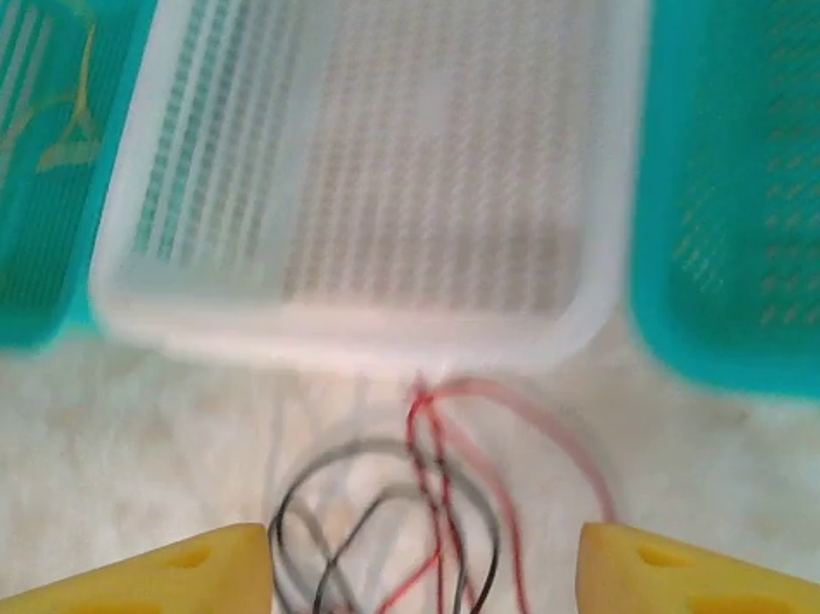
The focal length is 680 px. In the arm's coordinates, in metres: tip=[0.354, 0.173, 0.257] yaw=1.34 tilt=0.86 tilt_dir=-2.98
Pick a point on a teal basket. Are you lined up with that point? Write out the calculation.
Teal basket: pixel (782, 194)
Going straight down, the gripper lands at: (640, 535)
Error right in the image: about 0.082 m
Error up in the image: about 0.154 m
Image right, in the arm's axes = (cos(yaw), sin(yaw)) = (cos(1.34), sin(1.34)) = (0.229, 0.973)
Image up, in the arm's axes = (-sin(yaw), cos(yaw)) = (-0.973, 0.229)
Move = error right * image right + error up * image up = 0.082 * (0.229, 0.973) + 0.154 * (-0.973, 0.229) = (-0.131, 0.115) m
New position = tip + move = (0.354, 0.173) + (-0.131, 0.115) = (0.223, 0.288) m
Distance to move = sqrt((-0.131)^2 + 0.115^2) = 0.174 m
Lined up (within 0.02 m)? 0.174 >= 0.02, so no
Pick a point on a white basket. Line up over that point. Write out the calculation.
White basket: pixel (372, 176)
Going straight down, the gripper lands at: (640, 535)
Error right in the image: about -0.134 m
Error up in the image: about 0.207 m
Image right, in the arm's axes = (cos(yaw), sin(yaw)) = (cos(1.34), sin(1.34)) = (0.229, 0.973)
Image up, in the arm's axes = (-sin(yaw), cos(yaw)) = (-0.973, 0.229)
Move = error right * image right + error up * image up = -0.134 * (0.229, 0.973) + 0.207 * (-0.973, 0.229) = (-0.232, -0.083) m
New position = tip + move = (0.354, 0.173) + (-0.232, -0.083) = (0.122, 0.090) m
Distance to move = sqrt((-0.232)^2 + (-0.083)^2) = 0.246 m
Lined up already (within 0.02 m)? 0.246 >= 0.02, so no
